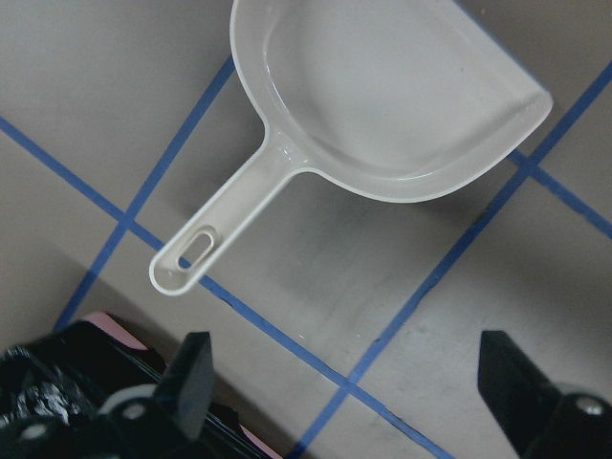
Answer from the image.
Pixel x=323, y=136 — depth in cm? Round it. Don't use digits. Thirty-six centimetres.
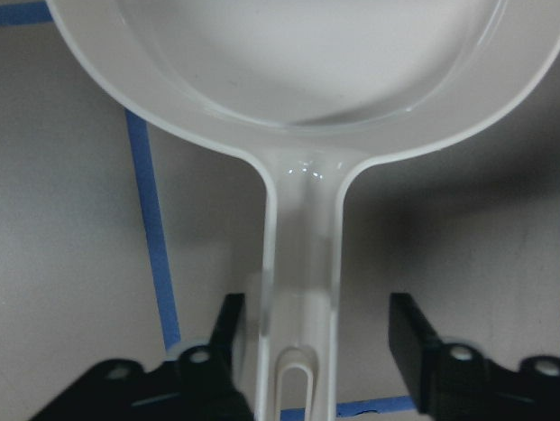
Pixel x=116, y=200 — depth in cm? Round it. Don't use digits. Twenty-three centimetres.
